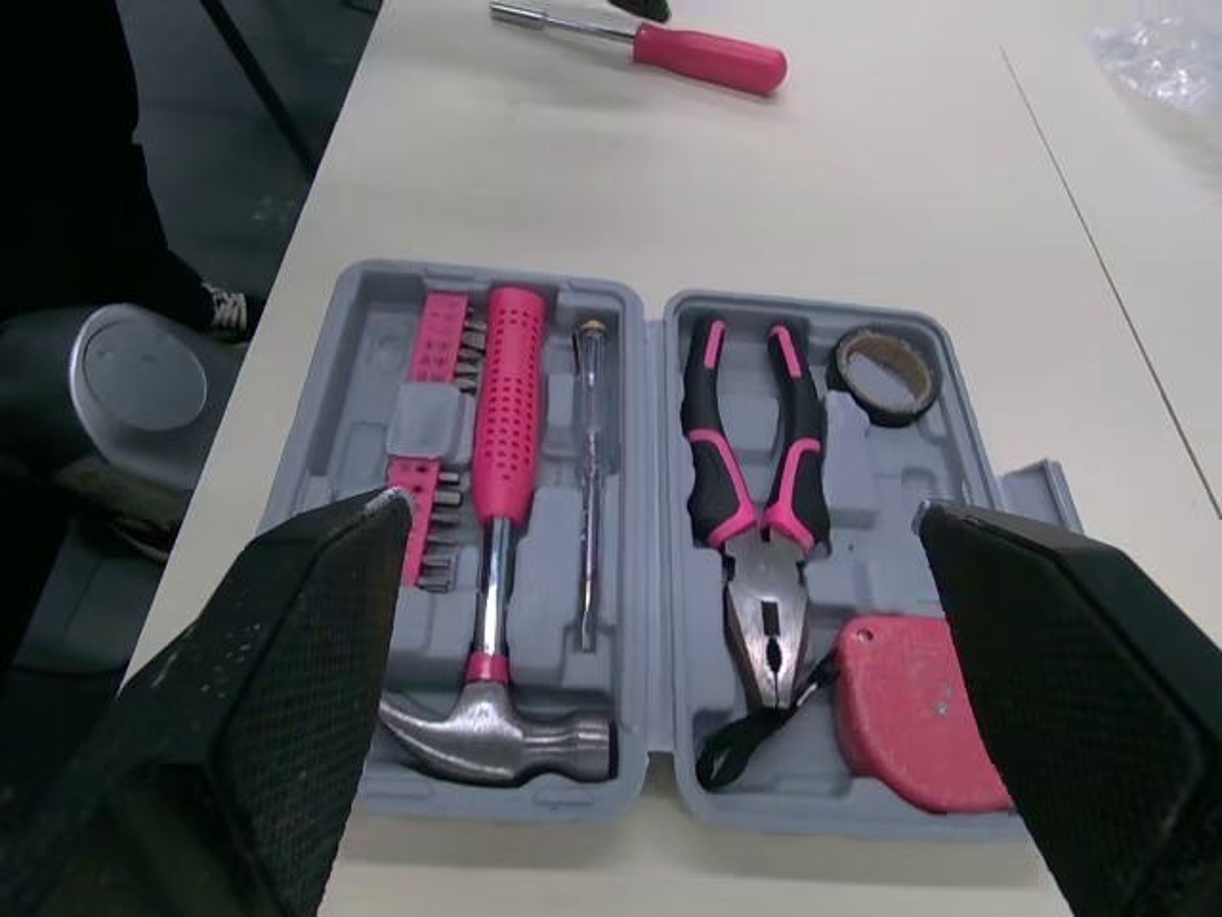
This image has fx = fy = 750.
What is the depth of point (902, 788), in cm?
21.1
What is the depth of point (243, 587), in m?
0.068
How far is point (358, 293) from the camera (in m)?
0.294
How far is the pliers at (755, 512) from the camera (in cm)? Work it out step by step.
True size ≈ 4.7 cm
Opposite edges: (689, 515), (825, 510)
Apparent size = √((825 − 689)² + (515 − 510)²) = 136 px
Distance = focal length × true size / apparent size = 750 × 4.7 / 136 = 25.9 cm
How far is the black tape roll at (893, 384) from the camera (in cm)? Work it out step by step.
True size ≈ 4.3 cm
Opposite edges: (841, 341), (925, 410)
Apparent size = √((925 − 841)² + (410 − 341)²) = 109 px
Distance = focal length × true size / apparent size = 750 × 4.3 / 109 = 29.6 cm
